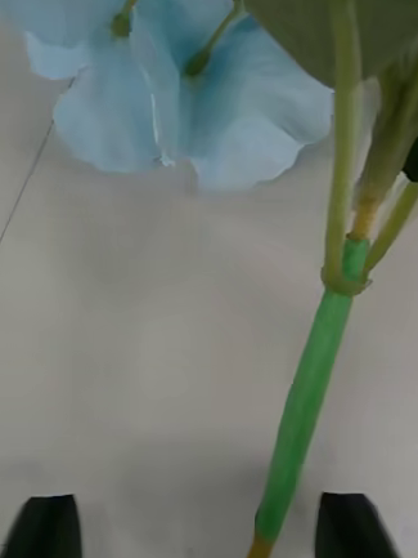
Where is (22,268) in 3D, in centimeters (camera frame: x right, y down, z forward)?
(-4.5, -0.3, 11.9)

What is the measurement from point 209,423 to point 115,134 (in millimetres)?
67

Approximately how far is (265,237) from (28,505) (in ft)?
0.24

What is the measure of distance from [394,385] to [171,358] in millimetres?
49

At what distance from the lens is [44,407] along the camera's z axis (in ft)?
0.39

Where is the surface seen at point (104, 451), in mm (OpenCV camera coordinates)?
(-24, 40, 117)

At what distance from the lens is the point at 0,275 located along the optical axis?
0.12 metres

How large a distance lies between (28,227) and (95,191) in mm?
18

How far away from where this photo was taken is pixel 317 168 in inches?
4.51

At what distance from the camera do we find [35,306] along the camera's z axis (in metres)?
0.12

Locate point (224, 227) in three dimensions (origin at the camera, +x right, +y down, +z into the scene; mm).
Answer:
(3, -12, 116)

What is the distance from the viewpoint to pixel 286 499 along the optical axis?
0.363 ft

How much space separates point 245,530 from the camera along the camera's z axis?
0.11 meters

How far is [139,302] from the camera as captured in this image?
11.7 centimetres

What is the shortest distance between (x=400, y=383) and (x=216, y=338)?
4.1 cm

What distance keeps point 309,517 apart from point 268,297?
4.9 centimetres

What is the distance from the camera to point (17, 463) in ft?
0.39

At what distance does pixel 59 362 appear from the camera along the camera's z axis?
0.12 meters
